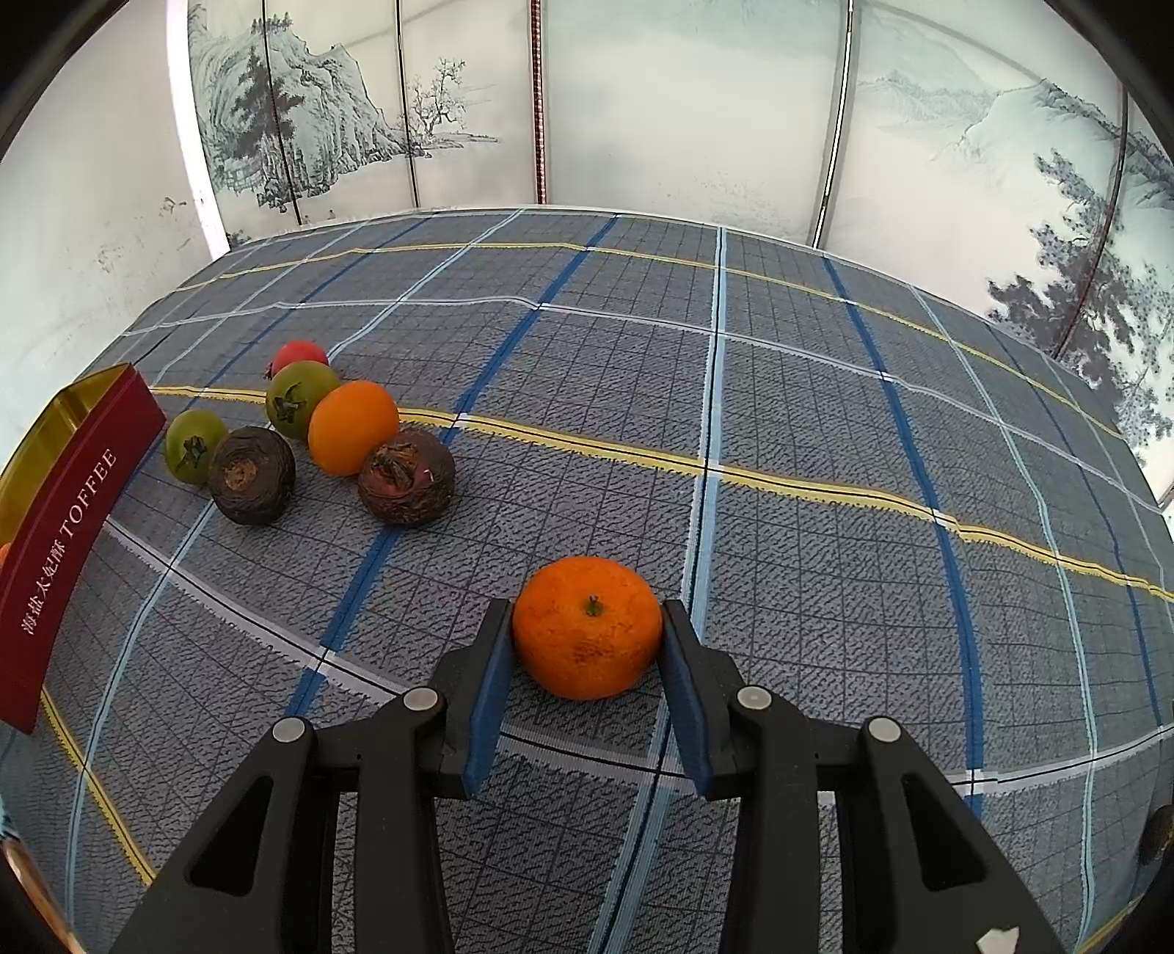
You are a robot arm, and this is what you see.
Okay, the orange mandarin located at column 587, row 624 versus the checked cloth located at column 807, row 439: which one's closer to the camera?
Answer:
the orange mandarin
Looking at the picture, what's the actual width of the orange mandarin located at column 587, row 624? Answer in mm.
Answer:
36 millimetres
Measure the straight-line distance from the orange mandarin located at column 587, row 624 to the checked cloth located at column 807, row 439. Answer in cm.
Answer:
13 centimetres
